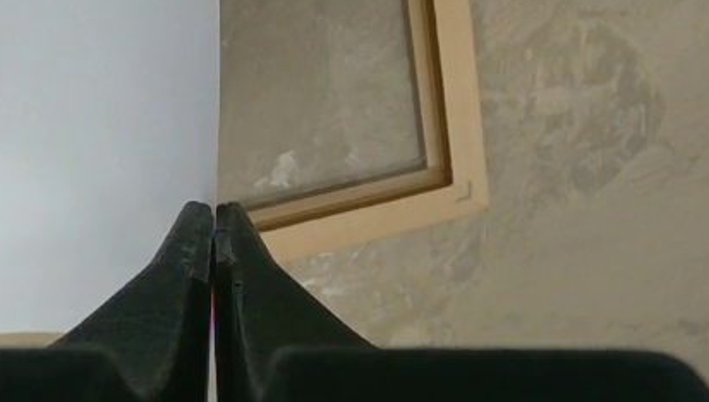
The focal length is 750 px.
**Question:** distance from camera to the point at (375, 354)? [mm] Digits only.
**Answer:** 36

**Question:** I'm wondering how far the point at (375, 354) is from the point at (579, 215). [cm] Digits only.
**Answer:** 34.5

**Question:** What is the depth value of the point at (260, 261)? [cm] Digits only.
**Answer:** 11.0

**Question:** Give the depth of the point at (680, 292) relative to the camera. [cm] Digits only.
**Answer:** 39.9

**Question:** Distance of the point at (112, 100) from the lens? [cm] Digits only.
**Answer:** 25.1

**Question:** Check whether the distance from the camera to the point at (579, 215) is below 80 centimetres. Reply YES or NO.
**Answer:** YES

